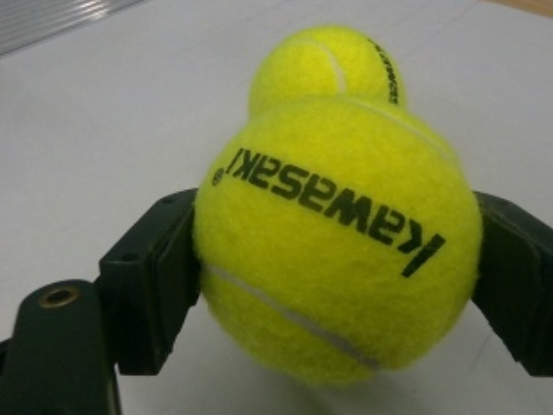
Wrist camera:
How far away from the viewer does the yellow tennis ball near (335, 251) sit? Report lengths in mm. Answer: 58 mm
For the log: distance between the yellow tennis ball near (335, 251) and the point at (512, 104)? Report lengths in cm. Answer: 21.4 cm
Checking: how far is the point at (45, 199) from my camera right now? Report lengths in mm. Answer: 183 mm
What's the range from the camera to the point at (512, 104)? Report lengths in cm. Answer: 21.7 cm
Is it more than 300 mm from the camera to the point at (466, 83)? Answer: no
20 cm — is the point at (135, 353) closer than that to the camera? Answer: yes
